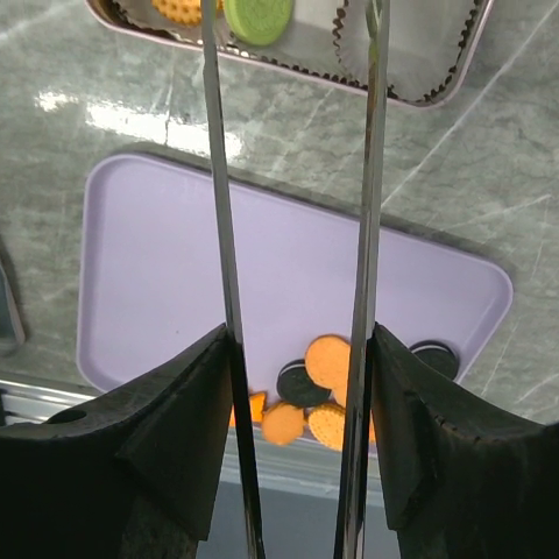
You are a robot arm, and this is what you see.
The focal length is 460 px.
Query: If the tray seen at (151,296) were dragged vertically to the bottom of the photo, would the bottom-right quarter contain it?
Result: no
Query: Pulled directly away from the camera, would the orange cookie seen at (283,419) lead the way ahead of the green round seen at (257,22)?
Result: yes
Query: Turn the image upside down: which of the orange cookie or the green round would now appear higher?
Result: the orange cookie
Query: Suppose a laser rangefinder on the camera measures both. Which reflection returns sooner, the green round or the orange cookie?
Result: the green round
